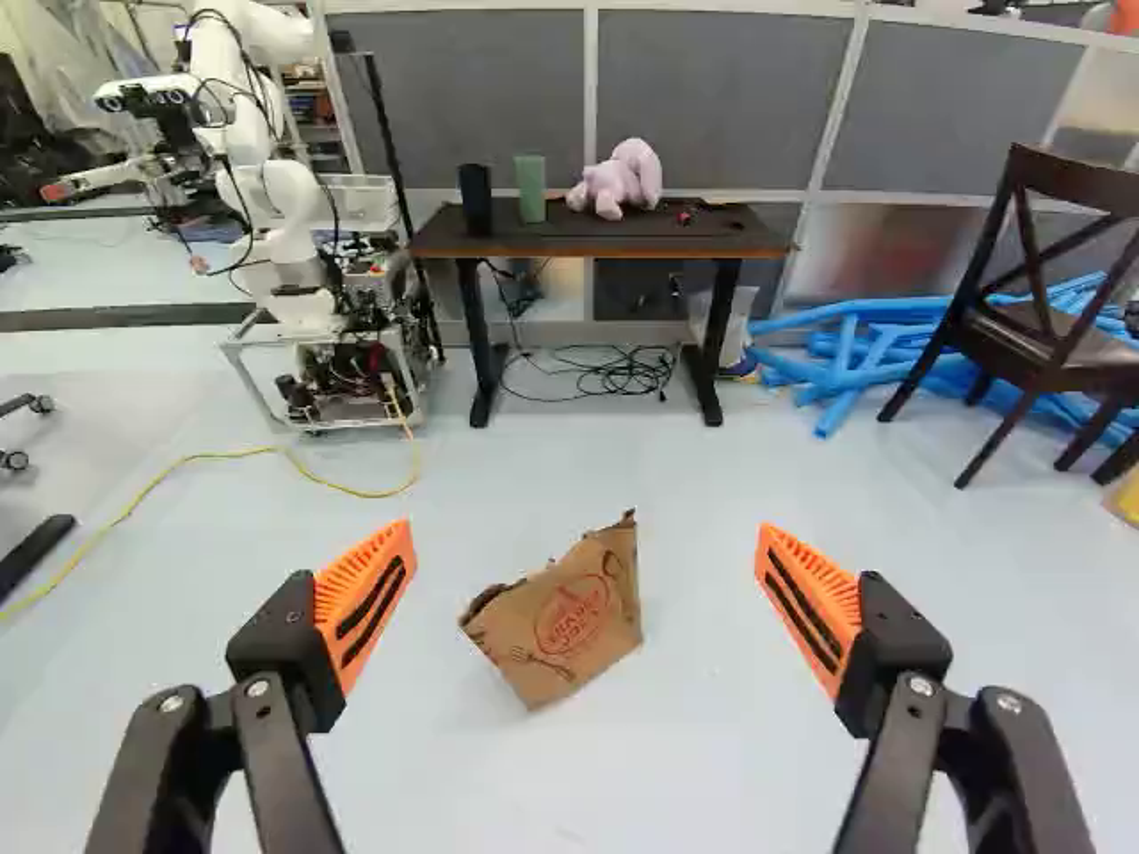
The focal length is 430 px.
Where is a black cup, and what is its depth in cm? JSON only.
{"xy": [476, 198], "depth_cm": 114.4}
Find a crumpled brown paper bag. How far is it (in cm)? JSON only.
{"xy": [572, 620], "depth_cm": 84.8}
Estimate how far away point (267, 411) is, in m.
1.378
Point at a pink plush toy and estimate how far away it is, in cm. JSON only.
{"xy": [620, 178], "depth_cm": 134.1}
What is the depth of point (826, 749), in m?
0.819
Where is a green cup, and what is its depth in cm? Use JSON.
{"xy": [531, 185], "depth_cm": 125.7}
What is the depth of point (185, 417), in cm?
160.9
